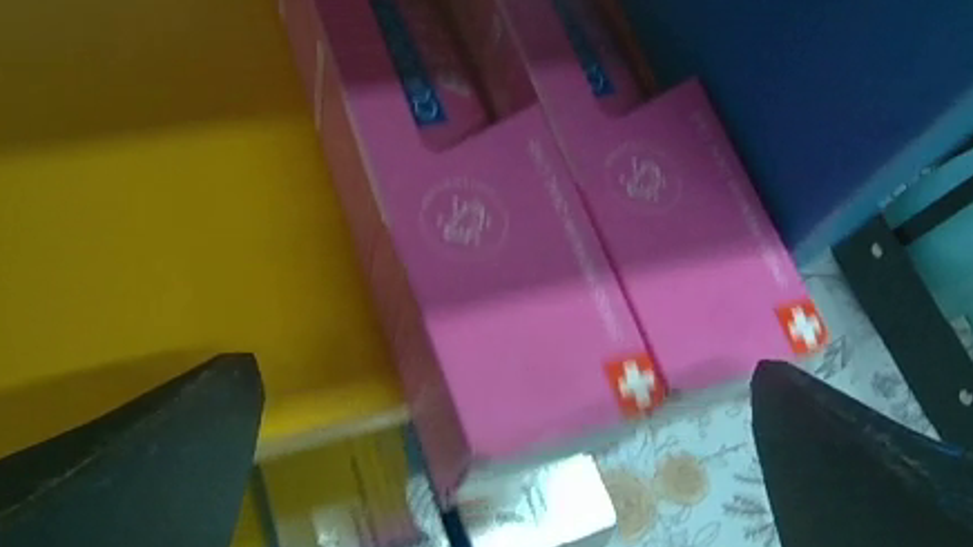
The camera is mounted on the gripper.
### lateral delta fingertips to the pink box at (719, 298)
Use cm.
3.9 cm to the right, more or less.

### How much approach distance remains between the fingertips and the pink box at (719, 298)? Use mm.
Still 17 mm.

